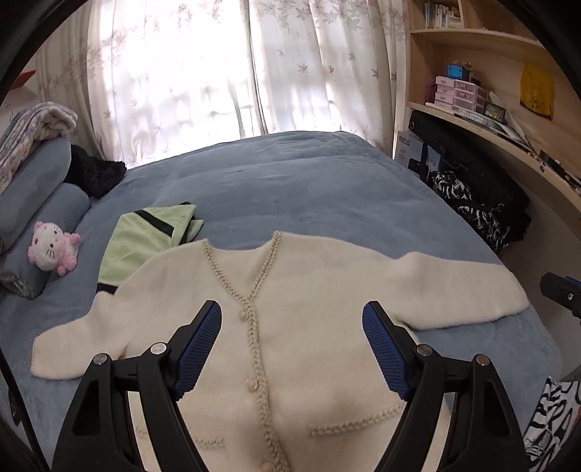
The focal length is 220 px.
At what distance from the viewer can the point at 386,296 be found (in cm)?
37.0

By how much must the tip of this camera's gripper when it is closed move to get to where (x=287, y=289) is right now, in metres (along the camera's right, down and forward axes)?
(-0.003, 0.045, 0.280)

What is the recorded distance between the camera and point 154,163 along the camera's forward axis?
101.4 centimetres

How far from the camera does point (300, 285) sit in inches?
16.37

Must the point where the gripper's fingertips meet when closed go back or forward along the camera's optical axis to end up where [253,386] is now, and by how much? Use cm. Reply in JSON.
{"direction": "forward", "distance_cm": 13.9}

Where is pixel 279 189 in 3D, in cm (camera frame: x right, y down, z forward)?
(-3.2, -17.9, 68.4)

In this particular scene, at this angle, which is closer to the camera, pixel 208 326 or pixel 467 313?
pixel 208 326

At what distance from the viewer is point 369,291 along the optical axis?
38.7 cm

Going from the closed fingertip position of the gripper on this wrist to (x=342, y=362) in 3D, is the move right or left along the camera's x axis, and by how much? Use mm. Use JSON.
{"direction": "right", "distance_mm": 79}

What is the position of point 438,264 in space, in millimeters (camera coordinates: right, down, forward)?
(326, 40, 411)

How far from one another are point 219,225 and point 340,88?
1065mm

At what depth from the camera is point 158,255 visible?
43.3 cm

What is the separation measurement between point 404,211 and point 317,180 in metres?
0.295

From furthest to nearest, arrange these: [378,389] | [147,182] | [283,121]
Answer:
[283,121], [147,182], [378,389]

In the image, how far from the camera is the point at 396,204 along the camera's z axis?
61.0cm

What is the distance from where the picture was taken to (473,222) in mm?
662

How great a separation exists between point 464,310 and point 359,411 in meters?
0.279

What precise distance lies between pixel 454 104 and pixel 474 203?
51.1cm

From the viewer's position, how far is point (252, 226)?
1.855ft

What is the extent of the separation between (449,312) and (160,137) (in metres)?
1.460

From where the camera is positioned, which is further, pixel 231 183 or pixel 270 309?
pixel 231 183

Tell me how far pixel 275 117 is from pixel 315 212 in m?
0.838

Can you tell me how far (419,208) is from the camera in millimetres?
586

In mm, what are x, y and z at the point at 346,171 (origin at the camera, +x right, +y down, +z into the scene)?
(205, -267, 750)

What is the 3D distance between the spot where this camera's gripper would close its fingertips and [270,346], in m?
0.232

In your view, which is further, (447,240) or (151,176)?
(151,176)

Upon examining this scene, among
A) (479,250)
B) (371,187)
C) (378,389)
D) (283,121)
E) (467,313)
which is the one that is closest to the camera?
(378,389)
